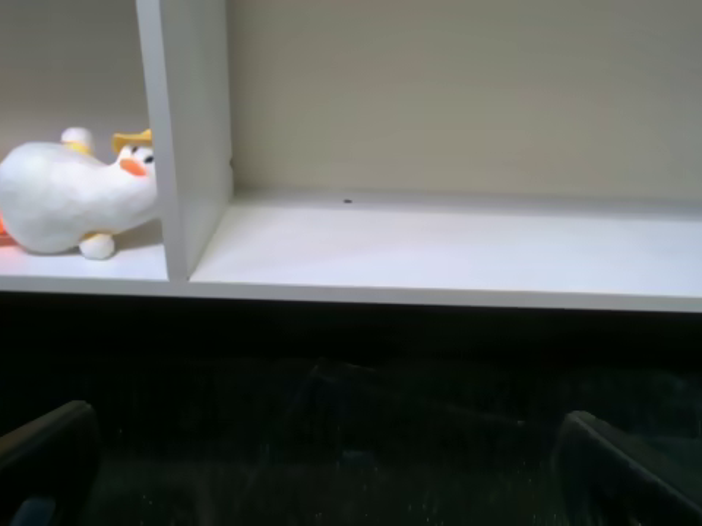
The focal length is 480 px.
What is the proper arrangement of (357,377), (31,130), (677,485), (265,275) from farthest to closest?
(31,130), (357,377), (265,275), (677,485)

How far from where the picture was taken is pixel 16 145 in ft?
1.482

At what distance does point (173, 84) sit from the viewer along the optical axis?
0.272m

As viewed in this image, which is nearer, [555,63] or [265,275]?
[265,275]

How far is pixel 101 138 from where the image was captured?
0.413 meters

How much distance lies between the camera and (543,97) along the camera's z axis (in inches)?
18.29

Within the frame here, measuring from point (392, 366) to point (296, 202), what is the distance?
18.1 centimetres

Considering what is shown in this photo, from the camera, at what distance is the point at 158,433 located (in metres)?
0.307

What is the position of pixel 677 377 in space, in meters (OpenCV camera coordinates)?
(0.251, 0.089, 0.378)

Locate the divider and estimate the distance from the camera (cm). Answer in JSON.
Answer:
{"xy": [192, 132], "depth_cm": 31.7}

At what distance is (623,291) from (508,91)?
22.6 cm

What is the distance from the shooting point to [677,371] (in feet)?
1.255

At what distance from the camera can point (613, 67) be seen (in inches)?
17.92

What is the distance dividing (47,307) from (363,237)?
0.986 feet

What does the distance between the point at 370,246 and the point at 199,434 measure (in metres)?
0.183

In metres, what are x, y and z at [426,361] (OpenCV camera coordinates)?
(0.059, 0.078, 0.383)

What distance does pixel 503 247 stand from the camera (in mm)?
385

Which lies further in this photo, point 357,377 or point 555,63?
point 555,63
